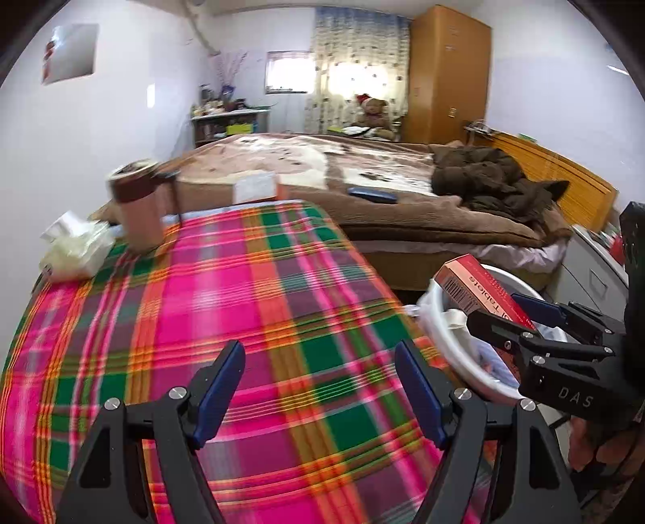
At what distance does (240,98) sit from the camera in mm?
2050

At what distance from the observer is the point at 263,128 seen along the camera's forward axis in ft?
6.96

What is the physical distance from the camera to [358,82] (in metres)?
1.93

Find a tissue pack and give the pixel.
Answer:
[74,249]

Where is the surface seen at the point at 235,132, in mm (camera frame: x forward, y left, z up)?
(2008, 809, 1413)

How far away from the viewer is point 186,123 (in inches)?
69.22

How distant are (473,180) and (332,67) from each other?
2.14m

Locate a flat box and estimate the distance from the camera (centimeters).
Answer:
(256, 188), 47.1 centimeters

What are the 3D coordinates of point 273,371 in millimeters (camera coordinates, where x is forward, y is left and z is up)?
(199, 38, -79)

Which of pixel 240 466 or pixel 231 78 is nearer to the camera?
pixel 240 466

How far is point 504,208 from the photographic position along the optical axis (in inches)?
27.19

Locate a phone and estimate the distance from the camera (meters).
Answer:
(373, 195), 0.693 meters

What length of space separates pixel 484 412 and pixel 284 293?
0.23 metres

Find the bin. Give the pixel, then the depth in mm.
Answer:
(435, 318), 251 mm

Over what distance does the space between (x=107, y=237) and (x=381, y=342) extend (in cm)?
44.1

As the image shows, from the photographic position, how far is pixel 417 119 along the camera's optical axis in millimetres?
1789

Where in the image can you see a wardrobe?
[448, 72]

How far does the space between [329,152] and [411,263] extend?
2.825 feet

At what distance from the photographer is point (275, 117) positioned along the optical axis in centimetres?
222.3

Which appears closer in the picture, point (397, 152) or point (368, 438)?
point (368, 438)

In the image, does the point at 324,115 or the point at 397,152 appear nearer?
the point at 397,152

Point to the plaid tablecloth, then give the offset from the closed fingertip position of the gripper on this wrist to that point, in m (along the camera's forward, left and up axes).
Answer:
[202, 322], offset (0.100, 0.118, -0.010)

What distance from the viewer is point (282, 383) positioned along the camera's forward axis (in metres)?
0.19
